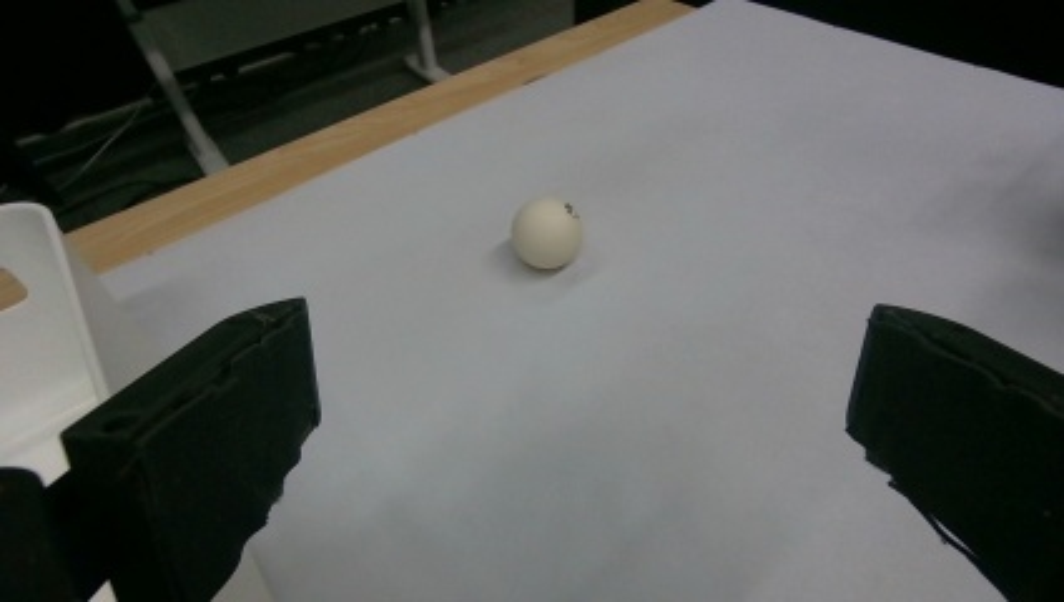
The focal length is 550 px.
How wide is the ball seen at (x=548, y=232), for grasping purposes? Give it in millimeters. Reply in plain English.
The real-world width of the ball seen at (x=548, y=232) is close to 40 mm.
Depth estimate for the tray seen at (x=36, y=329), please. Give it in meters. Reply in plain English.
In this image, the depth of the tray seen at (x=36, y=329) is roughly 0.247 m.
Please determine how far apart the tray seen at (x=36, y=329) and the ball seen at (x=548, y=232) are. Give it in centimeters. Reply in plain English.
From the tray seen at (x=36, y=329) to the ball seen at (x=548, y=232) it is 24.5 cm.
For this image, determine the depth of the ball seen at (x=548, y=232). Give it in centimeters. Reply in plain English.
The estimated depth of the ball seen at (x=548, y=232) from the camera is 29.2 cm.
